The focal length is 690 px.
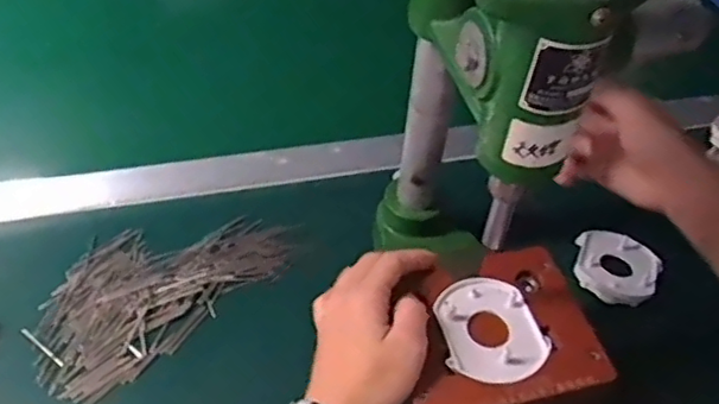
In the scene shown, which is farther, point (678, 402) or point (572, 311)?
point (678, 402)

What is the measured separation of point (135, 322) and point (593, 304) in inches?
13.19

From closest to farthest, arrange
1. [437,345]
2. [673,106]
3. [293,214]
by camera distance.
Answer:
[437,345] < [293,214] < [673,106]

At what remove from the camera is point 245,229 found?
53.6 cm

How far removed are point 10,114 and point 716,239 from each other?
1615 millimetres

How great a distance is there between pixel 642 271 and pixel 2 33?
1.457 meters

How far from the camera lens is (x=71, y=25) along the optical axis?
1.530m

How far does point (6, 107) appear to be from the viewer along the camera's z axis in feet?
5.343

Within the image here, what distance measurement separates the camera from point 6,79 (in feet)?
5.215

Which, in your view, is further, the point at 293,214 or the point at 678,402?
the point at 293,214

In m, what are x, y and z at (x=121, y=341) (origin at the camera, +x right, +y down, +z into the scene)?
(-0.160, 0.094, 0.468)

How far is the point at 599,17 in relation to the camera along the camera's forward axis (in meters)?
0.260

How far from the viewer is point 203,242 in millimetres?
524

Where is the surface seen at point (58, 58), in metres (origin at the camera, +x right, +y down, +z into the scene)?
(-0.679, -0.323, 1.567)

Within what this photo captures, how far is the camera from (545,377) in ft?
1.305

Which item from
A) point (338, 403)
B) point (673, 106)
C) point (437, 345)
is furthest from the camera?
point (673, 106)

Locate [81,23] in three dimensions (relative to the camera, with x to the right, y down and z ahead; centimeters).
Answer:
(-61.7, -39.6, 153.8)

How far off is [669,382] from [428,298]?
0.656 feet

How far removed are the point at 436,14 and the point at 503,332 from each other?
0.190 m

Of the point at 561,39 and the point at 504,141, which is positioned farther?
the point at 504,141

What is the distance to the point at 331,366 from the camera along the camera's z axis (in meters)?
0.379

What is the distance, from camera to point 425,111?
43.9 cm

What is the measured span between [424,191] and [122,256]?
22.6 cm
